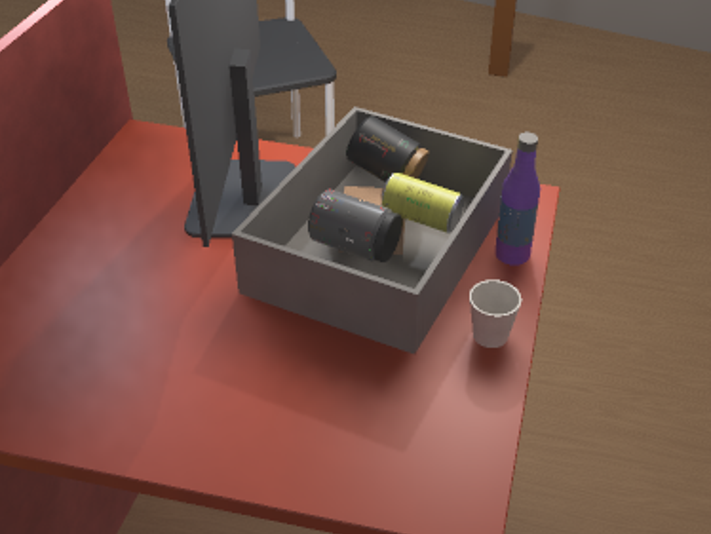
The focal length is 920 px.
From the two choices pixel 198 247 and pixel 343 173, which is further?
pixel 343 173

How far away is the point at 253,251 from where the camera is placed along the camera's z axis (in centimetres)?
137.2

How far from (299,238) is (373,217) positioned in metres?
0.207

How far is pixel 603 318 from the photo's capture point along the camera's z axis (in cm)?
262.1

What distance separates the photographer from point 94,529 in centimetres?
201.0

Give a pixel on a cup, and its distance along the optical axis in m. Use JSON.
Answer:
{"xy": [493, 301], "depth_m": 1.369}

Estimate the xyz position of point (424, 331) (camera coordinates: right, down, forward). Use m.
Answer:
(0.103, 0.096, 1.361)

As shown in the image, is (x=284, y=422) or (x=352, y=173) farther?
(x=352, y=173)

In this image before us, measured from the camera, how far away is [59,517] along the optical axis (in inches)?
72.89

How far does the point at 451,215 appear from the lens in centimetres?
142.3

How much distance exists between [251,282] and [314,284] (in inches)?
4.60

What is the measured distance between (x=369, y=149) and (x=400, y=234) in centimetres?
17.8

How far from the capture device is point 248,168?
1551 millimetres

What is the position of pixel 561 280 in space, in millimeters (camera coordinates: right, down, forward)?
(627, 41, 2745)

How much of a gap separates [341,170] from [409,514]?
69.9 cm

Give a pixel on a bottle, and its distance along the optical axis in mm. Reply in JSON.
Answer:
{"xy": [519, 206], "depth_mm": 1413}

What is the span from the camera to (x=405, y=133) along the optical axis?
1609 mm

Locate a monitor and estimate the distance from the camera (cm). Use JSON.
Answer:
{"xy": [221, 69], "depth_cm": 137.0}

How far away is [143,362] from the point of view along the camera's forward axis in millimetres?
1345

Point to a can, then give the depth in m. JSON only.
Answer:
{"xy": [422, 202], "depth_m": 1.434}

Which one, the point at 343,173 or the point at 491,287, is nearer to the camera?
the point at 491,287
